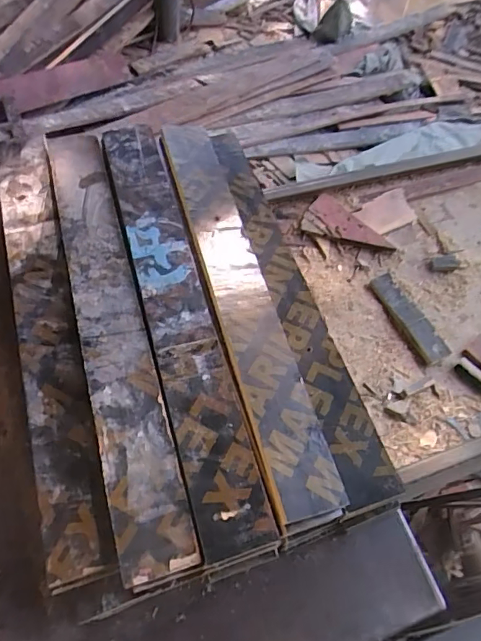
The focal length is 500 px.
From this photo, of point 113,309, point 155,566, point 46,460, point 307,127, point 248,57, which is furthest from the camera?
point 248,57

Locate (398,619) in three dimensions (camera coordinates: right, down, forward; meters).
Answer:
(0.153, 0.289, 0.480)

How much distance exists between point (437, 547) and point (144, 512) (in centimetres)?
71.9

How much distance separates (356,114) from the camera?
6.253 feet

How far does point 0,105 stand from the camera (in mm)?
1521

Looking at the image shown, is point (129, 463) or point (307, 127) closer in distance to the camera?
point (129, 463)

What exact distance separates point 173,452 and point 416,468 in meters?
0.33

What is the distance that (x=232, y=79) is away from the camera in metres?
1.85

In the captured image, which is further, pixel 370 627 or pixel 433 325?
pixel 433 325

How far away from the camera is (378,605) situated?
0.48 metres

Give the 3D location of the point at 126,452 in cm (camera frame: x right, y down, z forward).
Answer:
(-9.9, 11.5, 43.0)

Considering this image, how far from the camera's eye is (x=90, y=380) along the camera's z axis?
45.8cm

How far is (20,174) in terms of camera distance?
1.948 feet

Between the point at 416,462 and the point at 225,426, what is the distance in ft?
0.98

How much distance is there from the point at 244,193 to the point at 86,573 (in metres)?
0.46

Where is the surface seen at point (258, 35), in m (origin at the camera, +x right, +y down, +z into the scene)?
(0.076, -1.236, 2.150)

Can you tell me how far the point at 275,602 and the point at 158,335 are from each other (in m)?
0.28

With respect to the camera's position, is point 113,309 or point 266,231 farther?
point 266,231

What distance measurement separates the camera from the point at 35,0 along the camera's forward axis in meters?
1.71

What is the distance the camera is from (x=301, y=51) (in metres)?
2.03

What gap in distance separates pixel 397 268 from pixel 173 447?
0.52 meters

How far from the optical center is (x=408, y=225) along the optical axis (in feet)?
2.78

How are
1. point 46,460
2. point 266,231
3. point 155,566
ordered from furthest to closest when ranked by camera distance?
point 266,231, point 46,460, point 155,566
